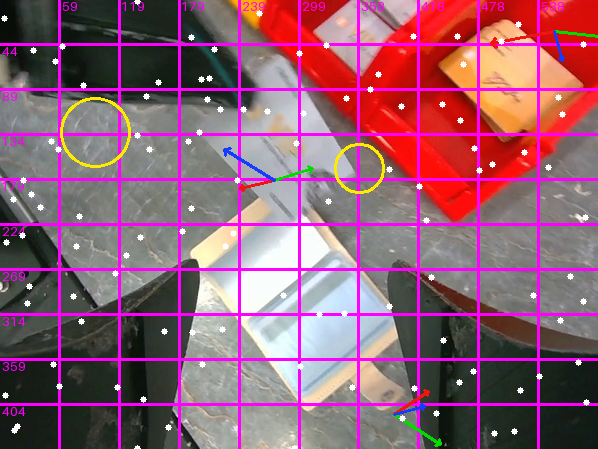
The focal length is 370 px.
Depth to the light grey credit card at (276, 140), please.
7.4 in
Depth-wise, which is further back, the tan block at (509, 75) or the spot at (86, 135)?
the spot at (86, 135)
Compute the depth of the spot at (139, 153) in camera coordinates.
13.3 in
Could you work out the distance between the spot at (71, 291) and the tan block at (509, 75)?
16.3 in
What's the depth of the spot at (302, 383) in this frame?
11.1 in
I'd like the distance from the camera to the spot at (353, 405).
11.1 in
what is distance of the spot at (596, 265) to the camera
11.4 in
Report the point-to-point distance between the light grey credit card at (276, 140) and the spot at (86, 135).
9.9 in
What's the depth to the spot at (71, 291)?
12.4 in
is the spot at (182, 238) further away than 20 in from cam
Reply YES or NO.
NO
